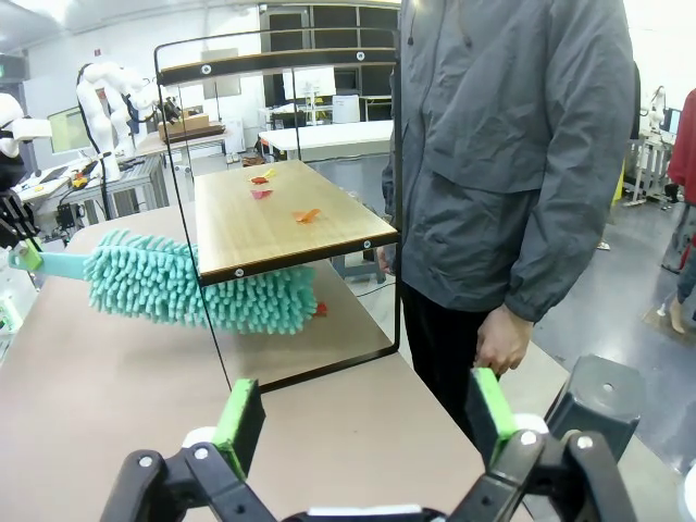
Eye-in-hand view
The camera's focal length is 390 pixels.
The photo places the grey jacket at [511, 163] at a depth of forty-eight centimetres.
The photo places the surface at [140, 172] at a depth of two hundred ten centimetres.
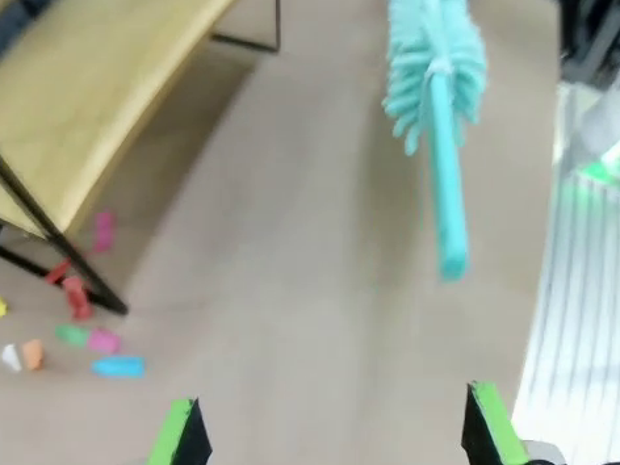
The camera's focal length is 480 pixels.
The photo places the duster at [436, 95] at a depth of twenty-eight centimetres.
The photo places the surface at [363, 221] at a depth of fifty-one centimetres.
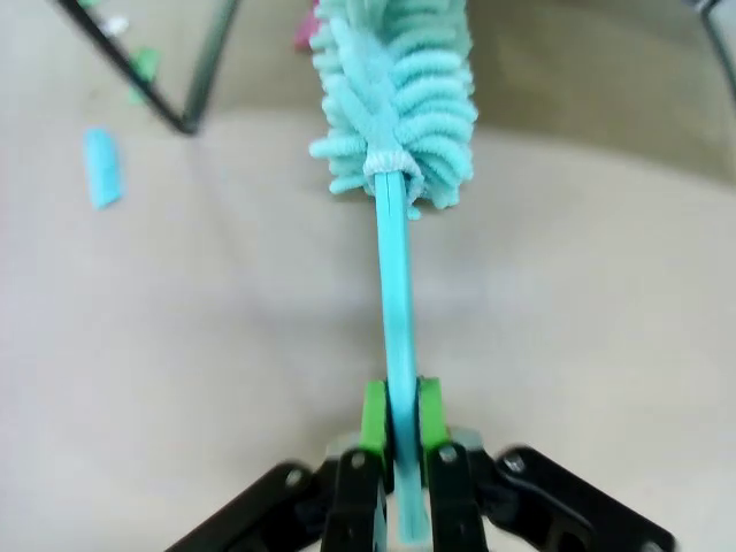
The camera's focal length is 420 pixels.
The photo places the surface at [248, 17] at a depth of twenty-two centimetres.
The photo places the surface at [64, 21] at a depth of twenty-two centimetres.
